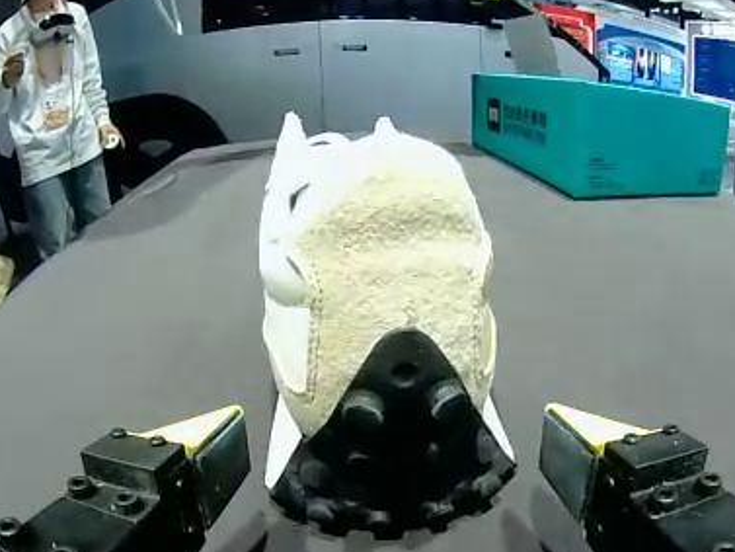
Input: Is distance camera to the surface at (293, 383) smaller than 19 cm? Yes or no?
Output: Yes.
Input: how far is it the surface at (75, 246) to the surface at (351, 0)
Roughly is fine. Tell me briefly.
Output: roughly 252 cm
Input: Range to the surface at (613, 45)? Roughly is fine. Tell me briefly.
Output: The depth is 393 cm.
